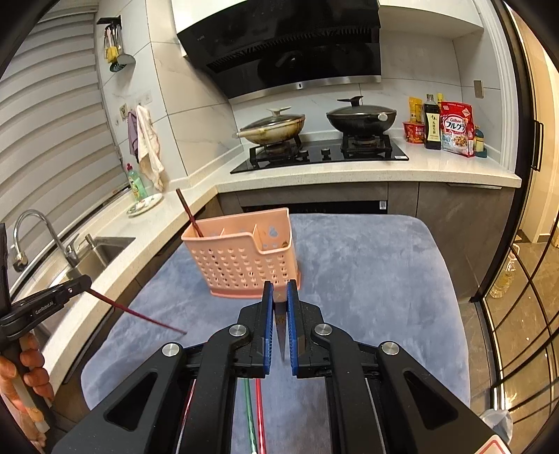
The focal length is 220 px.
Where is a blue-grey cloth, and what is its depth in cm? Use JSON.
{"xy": [367, 272], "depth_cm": 39.1}
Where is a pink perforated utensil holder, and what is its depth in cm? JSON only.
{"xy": [241, 254], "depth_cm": 34.2}
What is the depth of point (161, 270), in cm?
52.5
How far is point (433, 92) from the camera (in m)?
0.785
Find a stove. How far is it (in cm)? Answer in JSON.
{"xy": [321, 153], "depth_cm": 82.1}
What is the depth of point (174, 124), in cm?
77.4
